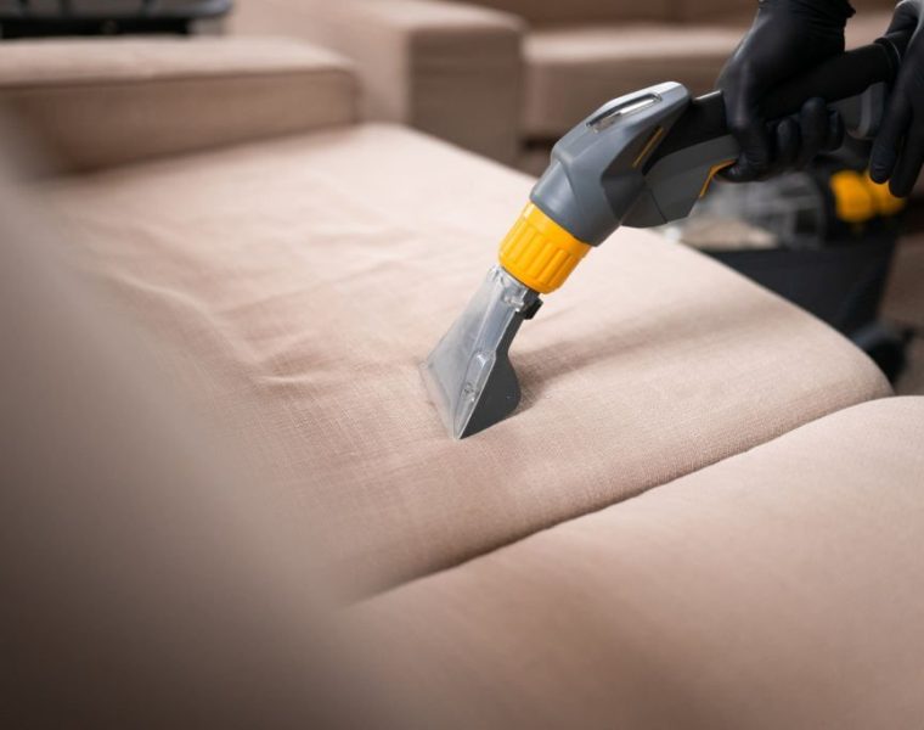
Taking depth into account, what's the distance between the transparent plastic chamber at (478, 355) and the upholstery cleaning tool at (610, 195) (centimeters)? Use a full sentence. Measured in 3D, the distance from the transparent plastic chamber at (478, 355) to the upholstery cleaning tool at (610, 195) is 13.5 centimetres.
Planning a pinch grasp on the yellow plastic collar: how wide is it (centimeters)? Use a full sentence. Edge to edge, the yellow plastic collar spans 4.7 centimetres.
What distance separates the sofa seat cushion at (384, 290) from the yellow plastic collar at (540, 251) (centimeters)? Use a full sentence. The yellow plastic collar at (540, 251) lies at a distance from the sofa seat cushion at (384, 290) of about 21.5 centimetres.
